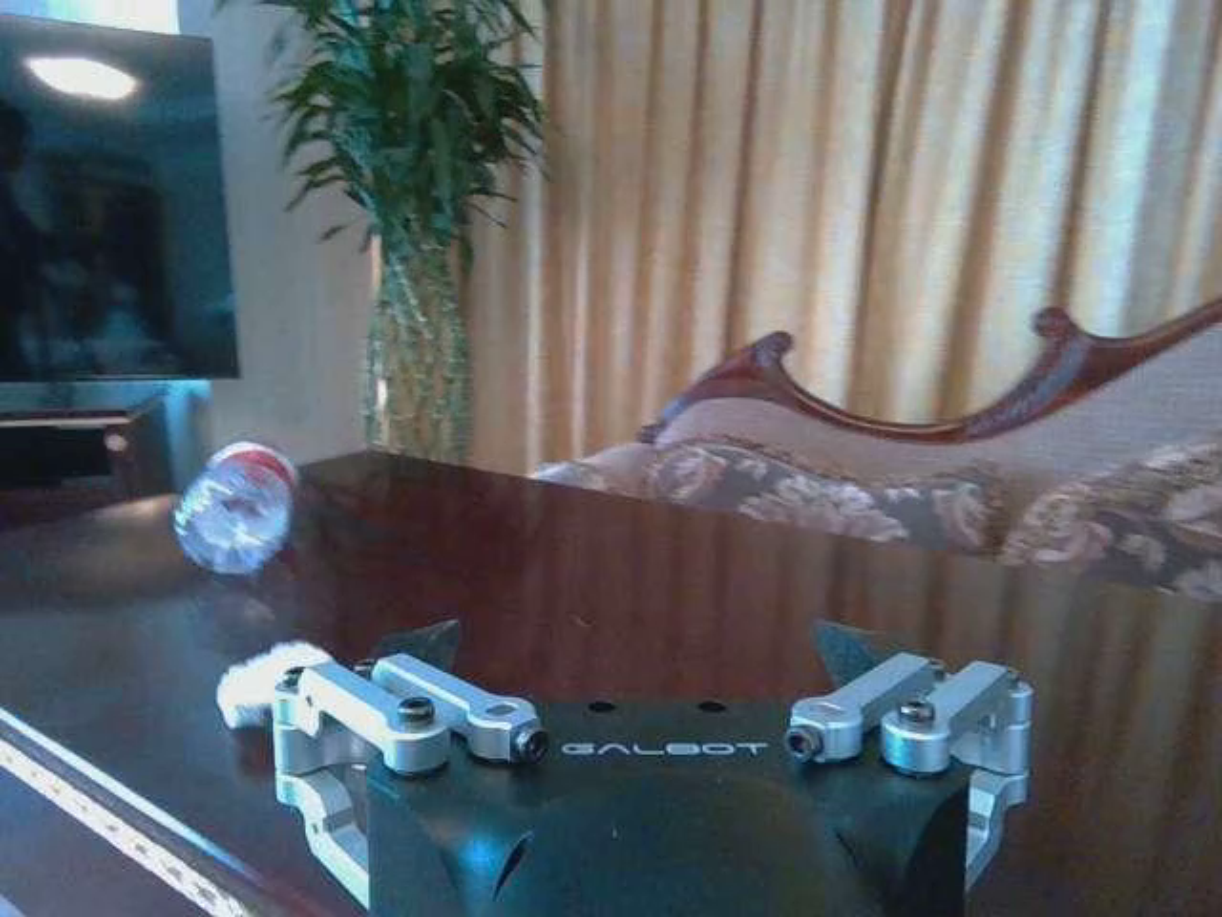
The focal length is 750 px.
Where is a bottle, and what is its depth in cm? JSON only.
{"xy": [235, 514], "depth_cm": 48.2}
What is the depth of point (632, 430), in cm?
257.0
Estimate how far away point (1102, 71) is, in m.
1.749
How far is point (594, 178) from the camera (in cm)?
245.1
